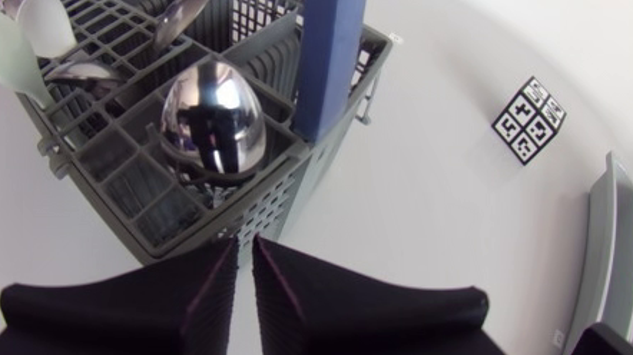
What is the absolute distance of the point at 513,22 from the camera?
0.49 meters

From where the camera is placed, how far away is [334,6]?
66 millimetres

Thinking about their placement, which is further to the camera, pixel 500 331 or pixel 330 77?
pixel 500 331

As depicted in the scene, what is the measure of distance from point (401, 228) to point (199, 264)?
0.20 metres

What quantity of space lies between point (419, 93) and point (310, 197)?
0.17 m

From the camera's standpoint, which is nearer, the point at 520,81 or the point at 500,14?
the point at 520,81

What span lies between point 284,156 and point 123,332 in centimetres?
7.2

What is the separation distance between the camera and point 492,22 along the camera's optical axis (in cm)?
50.1

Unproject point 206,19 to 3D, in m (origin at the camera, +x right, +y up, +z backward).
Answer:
(-0.062, 0.093, -0.167)

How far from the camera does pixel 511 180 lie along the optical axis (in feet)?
0.96

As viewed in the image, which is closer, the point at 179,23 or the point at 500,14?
the point at 179,23

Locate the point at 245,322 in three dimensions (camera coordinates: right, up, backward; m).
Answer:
(-0.039, -0.089, -0.181)

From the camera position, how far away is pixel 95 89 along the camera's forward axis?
0.308 ft

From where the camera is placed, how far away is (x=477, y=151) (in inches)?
11.82

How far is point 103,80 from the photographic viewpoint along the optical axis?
0.311 feet

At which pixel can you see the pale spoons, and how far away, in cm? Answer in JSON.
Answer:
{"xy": [4, 46], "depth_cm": 5.9}

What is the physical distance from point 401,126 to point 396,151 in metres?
0.03

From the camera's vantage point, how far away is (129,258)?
0.18 meters
